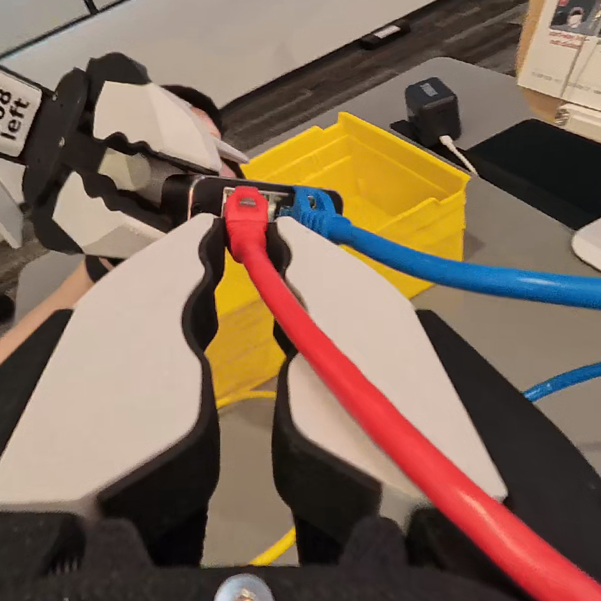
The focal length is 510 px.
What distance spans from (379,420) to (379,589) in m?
0.021

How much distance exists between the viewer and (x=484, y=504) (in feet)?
0.204

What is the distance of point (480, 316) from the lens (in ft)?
1.477

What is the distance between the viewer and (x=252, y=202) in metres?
0.135

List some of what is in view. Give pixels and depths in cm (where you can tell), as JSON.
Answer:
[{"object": "blue cord", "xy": [502, 277]}, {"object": "red cord", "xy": [243, 213]}, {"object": "yellow bin", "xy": [402, 168], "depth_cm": 50.4}, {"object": "charger", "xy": [432, 111], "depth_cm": 61.4}, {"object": "switch", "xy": [200, 193], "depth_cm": 16.8}]

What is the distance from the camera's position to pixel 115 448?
70 mm

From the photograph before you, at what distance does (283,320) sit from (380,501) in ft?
0.114

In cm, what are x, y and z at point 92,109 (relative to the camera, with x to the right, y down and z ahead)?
(-10.1, -9.2, 22.8)

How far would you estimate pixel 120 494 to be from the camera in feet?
0.216

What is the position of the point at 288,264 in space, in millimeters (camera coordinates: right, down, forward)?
(-3, -8, 109)

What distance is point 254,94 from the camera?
2962 mm

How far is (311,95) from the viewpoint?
272.9 centimetres

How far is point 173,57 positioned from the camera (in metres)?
2.643
